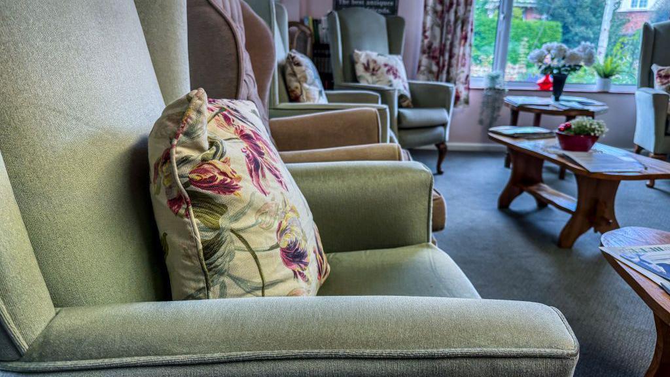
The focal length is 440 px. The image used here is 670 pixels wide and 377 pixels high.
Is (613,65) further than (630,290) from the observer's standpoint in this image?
Yes

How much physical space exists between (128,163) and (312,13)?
3.38 metres

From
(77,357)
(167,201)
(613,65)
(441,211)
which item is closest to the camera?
(77,357)

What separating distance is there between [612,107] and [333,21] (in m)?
2.47

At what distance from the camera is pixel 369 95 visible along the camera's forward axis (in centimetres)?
245

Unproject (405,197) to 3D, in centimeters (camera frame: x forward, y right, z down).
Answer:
(106, 17, 2)

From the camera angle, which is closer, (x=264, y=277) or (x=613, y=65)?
(x=264, y=277)

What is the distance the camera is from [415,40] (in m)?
3.78

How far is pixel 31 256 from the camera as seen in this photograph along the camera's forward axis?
0.47 m

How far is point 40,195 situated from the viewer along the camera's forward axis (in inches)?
19.3

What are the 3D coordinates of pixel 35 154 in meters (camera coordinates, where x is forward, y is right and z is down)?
(0.49, -0.33, -0.04)

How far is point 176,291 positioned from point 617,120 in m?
4.15

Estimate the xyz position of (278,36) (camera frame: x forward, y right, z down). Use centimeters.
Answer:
(228, -29, -78)

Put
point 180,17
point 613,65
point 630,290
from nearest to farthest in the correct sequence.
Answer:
1. point 180,17
2. point 630,290
3. point 613,65

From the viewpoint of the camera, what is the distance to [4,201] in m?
0.44

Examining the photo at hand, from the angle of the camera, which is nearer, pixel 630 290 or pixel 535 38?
pixel 630 290

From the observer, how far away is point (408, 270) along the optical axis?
37.0 inches

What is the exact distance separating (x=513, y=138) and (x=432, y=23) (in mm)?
1632

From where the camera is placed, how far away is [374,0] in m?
3.66

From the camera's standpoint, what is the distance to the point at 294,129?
1.68 metres

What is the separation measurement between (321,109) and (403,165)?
0.91 metres

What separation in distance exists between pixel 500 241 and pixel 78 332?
6.26 ft

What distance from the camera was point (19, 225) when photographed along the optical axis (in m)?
0.46
